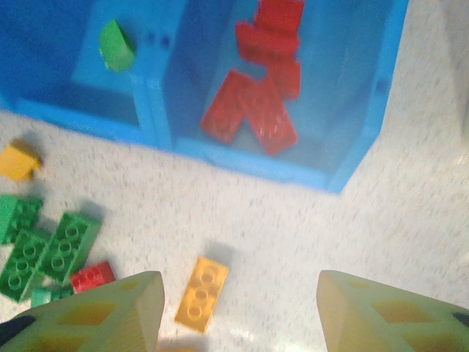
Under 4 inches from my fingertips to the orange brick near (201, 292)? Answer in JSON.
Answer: {"result": false}
